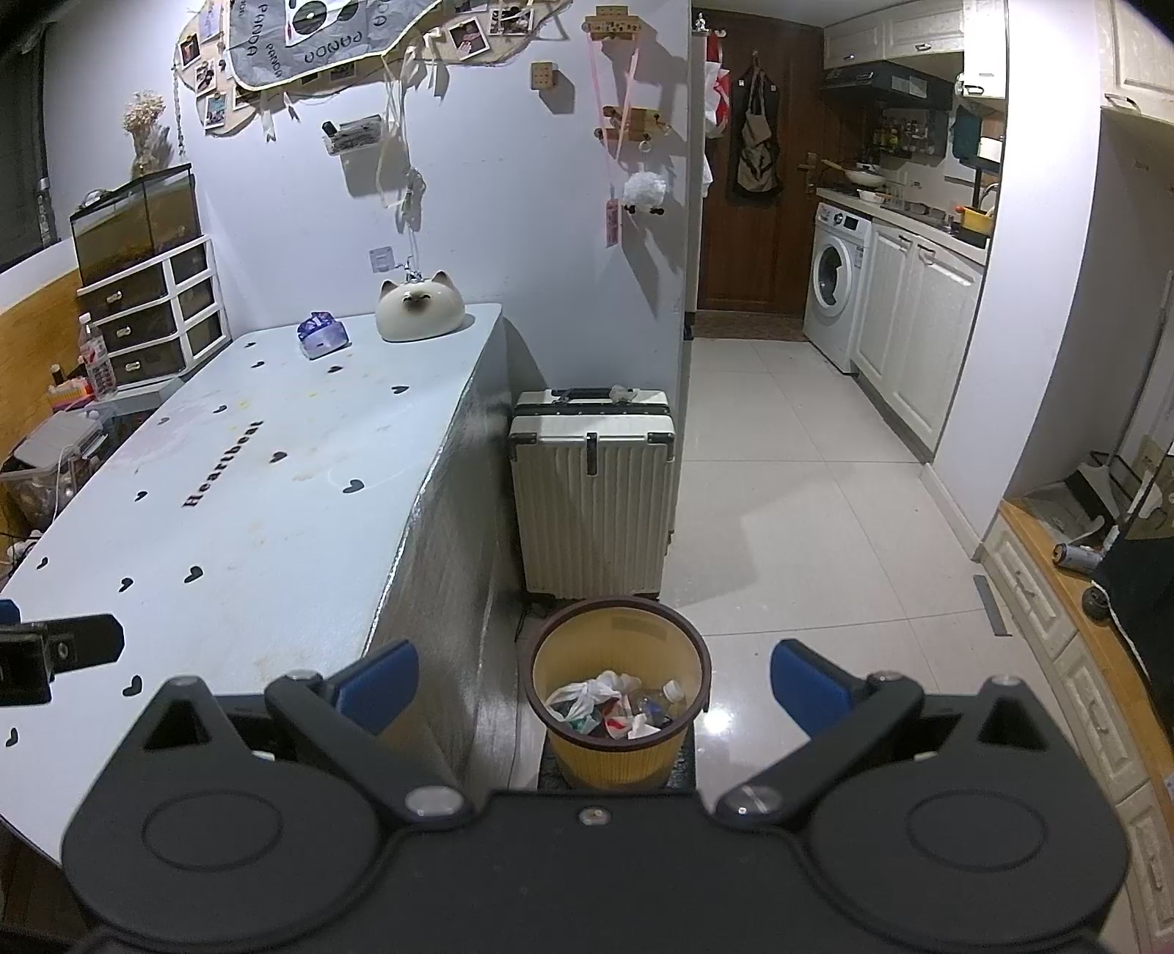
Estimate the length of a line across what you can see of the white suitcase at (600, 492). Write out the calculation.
True span ~ 34.2 cm
Opposite edges: (515, 496), (672, 489)
Apparent span = sqrt((672 - 515)**2 + (496 - 489)**2) = 157 px
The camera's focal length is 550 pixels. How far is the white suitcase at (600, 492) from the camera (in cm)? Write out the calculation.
Depth = focal length * true span / apparent span = 550 * 34.2 / 157 = 119.8 cm
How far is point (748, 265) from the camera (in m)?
3.018
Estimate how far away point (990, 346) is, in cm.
137.1
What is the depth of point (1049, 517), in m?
1.273
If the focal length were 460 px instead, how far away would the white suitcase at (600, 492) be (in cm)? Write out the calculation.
Depth = focal length * true span / apparent span = 460 * 34.2 / 157 = 100.2 cm
